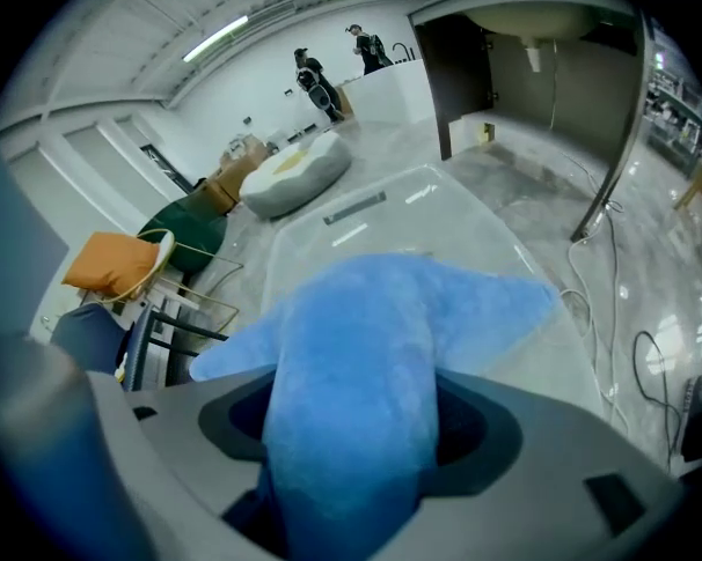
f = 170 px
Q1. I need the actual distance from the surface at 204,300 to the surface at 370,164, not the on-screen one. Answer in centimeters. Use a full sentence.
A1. The actual distance between the surface at 204,300 and the surface at 370,164 is close to 157.1 centimeters.

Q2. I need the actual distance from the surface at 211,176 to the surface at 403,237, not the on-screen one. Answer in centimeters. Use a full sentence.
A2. The actual distance between the surface at 211,176 and the surface at 403,237 is close to 265.7 centimeters.

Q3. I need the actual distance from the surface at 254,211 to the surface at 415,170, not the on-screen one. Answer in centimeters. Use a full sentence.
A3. The actual distance between the surface at 254,211 and the surface at 415,170 is close to 123.3 centimeters.

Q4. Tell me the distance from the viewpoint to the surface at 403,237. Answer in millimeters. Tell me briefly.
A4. The surface at 403,237 is at a depth of 464 millimeters.

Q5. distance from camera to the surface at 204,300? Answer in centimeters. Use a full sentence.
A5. The surface at 204,300 has a depth from the camera of 112.6 centimeters.

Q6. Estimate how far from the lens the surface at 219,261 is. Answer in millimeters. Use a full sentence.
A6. In camera coordinates, the surface at 219,261 has a depth of 1330 millimeters.

